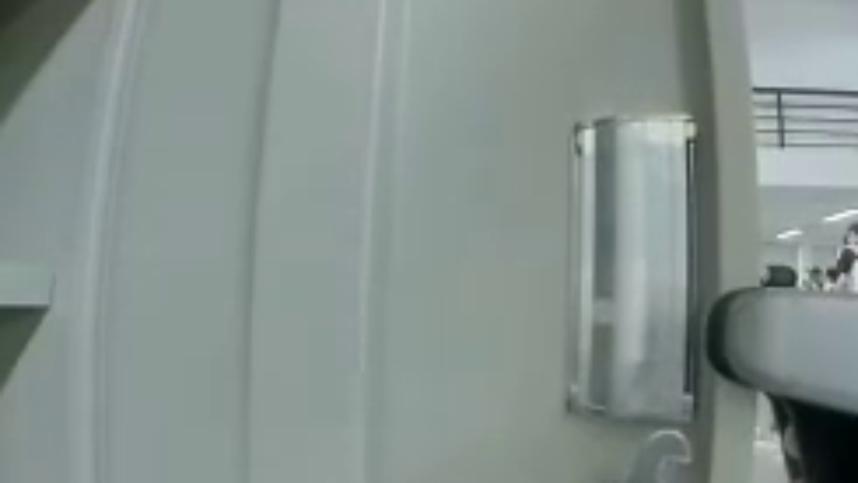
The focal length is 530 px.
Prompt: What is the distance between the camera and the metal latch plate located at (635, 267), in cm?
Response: 14.4 cm

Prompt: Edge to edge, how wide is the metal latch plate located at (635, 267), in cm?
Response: 3.3 cm

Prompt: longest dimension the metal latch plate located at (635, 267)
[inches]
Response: 3.4 in

